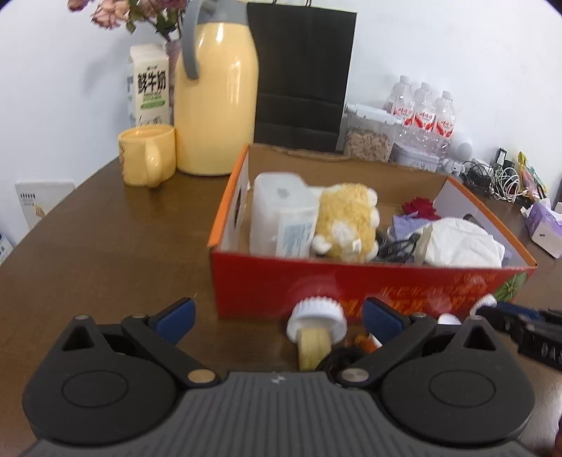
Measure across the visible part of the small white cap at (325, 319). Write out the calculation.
True span: about 3.9 cm
Endpoints: (289, 319), (346, 320)
Apparent span = sqrt((346 - 289)^2 + (320 - 319)^2) = 57 px
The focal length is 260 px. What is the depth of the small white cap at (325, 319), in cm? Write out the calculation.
Depth = focal length * true span / apparent span = 260 * 3.9 / 57 = 17.8 cm
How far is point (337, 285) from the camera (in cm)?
17.0
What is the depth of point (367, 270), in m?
0.16
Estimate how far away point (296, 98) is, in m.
0.47
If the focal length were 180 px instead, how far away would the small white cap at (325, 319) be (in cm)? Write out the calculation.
Depth = focal length * true span / apparent span = 180 * 3.9 / 57 = 12.3 cm
